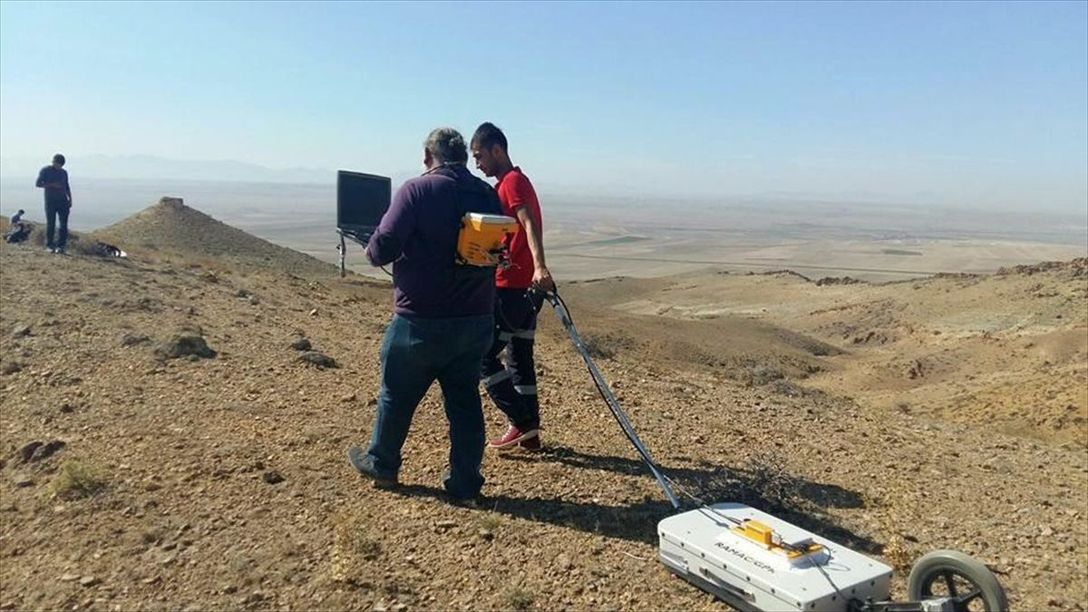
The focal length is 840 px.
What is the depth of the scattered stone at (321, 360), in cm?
897.7
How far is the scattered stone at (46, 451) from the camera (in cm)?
614.1
